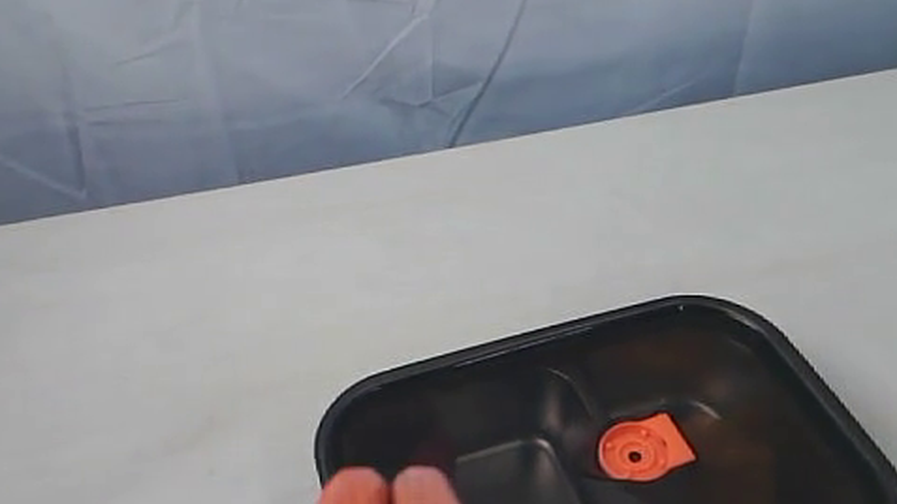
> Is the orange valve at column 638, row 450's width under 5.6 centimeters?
Yes.
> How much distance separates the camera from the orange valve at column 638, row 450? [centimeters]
40.2
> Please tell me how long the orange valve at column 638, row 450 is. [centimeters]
3.7
